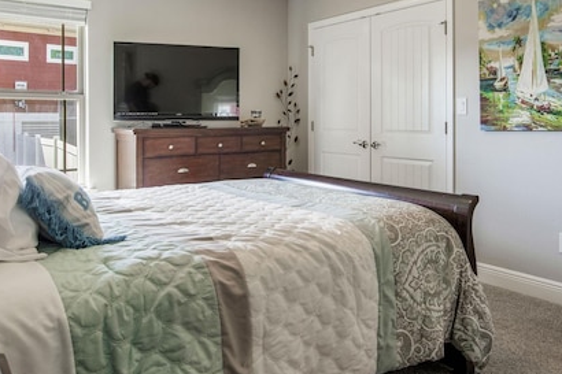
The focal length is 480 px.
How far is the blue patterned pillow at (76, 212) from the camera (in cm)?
145.5
